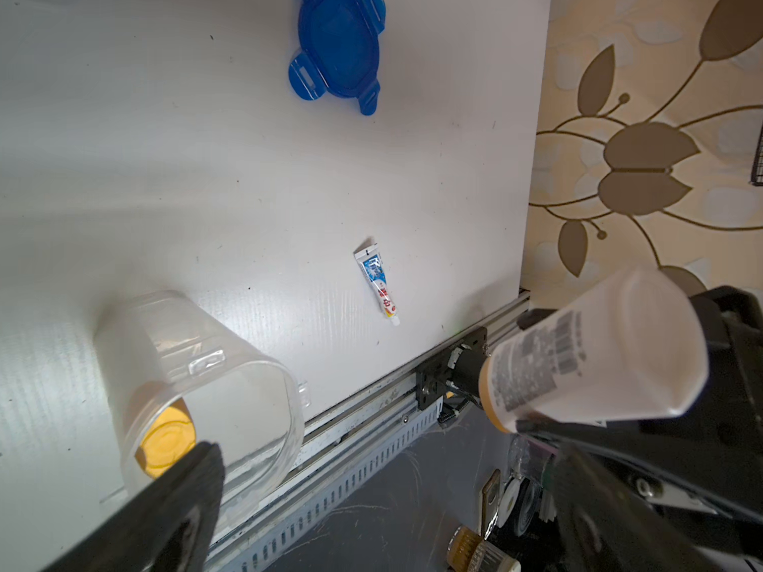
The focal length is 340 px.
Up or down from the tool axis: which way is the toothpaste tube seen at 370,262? Move the gripper down.
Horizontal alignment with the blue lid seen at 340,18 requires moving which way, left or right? For the blue lid seen at 340,18, it's left.
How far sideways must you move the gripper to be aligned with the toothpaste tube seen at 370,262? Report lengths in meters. Just about 0.019 m left.
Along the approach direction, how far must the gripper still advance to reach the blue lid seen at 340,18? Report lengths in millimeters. Approximately 296 mm.
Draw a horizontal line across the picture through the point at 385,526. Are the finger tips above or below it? The finger tips appear above the point at 385,526 in the picture.
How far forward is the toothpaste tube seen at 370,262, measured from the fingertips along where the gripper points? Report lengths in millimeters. The toothpaste tube seen at 370,262 is 281 mm ahead.
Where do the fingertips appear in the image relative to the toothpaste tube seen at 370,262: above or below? The fingertips appear below the toothpaste tube seen at 370,262 in the image.
